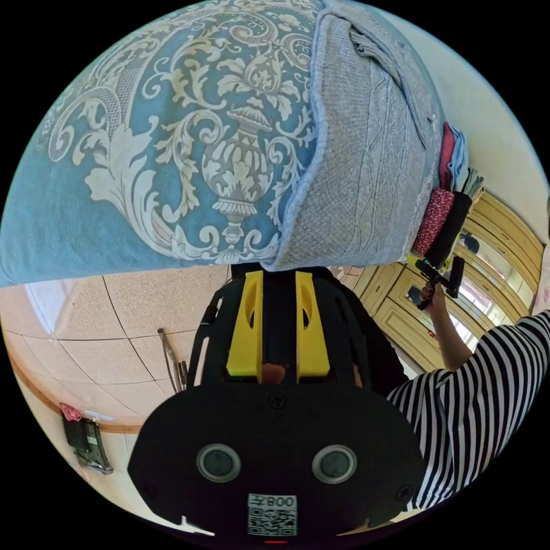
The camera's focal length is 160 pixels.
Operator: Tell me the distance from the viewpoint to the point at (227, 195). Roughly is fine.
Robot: 15 cm.
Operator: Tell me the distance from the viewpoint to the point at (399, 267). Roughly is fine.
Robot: 160 cm.
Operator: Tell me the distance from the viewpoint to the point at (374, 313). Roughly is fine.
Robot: 190 cm.
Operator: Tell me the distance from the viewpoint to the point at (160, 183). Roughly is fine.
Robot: 11 cm.
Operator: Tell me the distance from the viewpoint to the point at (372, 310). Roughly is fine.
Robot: 193 cm.
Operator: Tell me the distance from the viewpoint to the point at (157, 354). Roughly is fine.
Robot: 99 cm.
